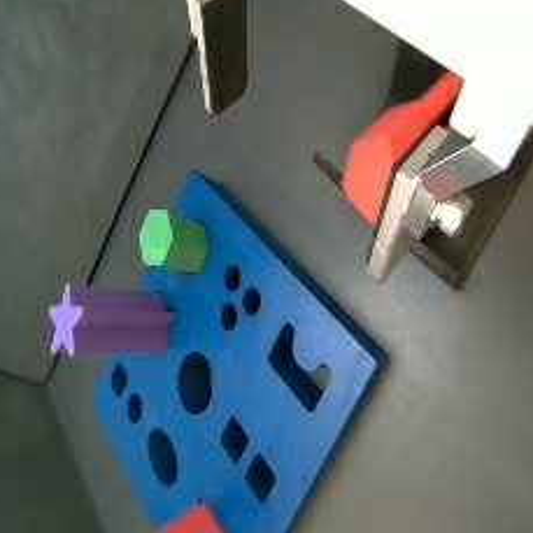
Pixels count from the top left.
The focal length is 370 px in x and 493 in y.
From this vantage point, how far off is the purple star post in m? Roughly is fine. Answer: 0.29 m
Give an estimate of the distance between the purple star post @ (87, 322) and the blue board @ (259, 378). (in m) Roughly is fine. Answer: 0.14 m
Distance of the blue board from the lens in m? Roughly is fine. Answer: 0.31 m
The length of the purple star post is what in m? Roughly is fine. Answer: 0.10 m
